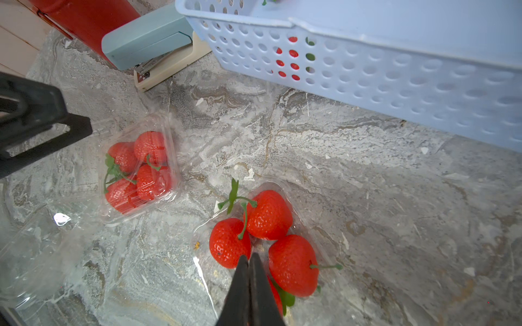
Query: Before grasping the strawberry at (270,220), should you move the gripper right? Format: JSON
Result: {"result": true}
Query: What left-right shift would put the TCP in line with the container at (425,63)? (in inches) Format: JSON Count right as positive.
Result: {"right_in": 4.1}
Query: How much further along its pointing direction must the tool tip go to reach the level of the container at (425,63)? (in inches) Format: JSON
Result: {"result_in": 2.4}
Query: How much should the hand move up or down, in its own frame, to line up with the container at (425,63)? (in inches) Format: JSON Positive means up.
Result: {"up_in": 3.4}
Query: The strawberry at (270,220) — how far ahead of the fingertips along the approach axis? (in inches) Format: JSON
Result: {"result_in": 2.1}
